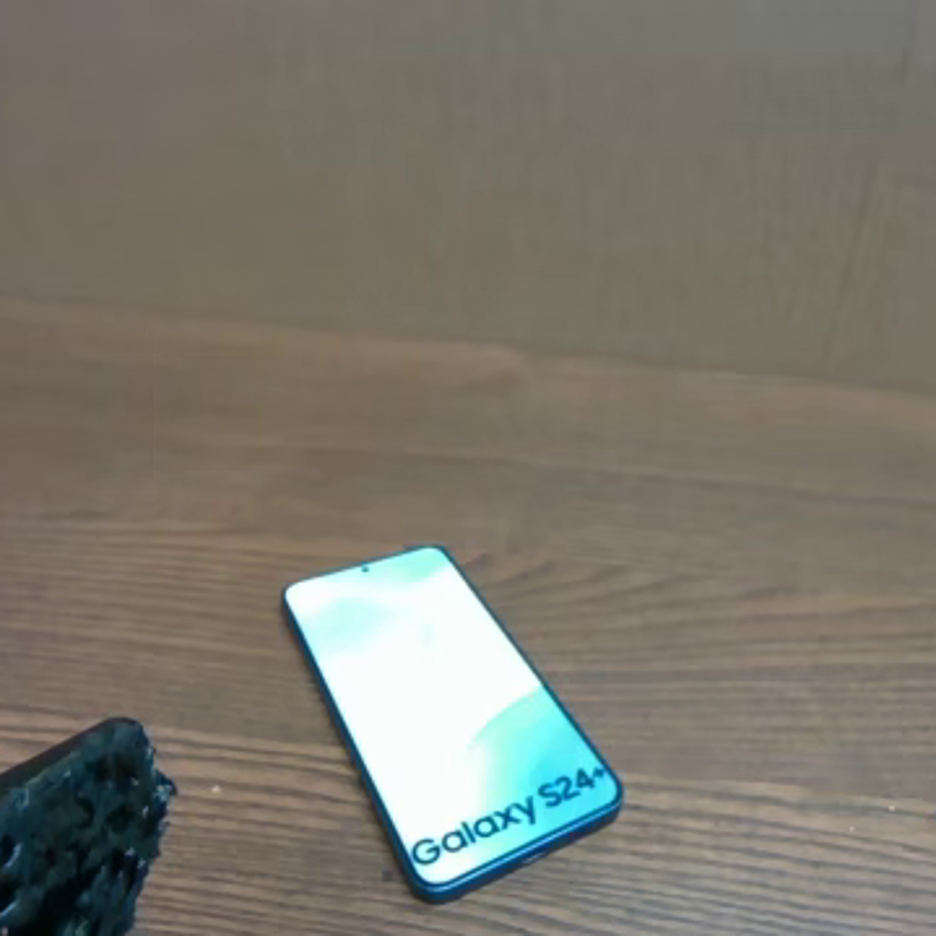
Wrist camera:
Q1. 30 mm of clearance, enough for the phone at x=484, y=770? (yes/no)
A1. No

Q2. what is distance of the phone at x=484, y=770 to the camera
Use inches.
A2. 11.2 in

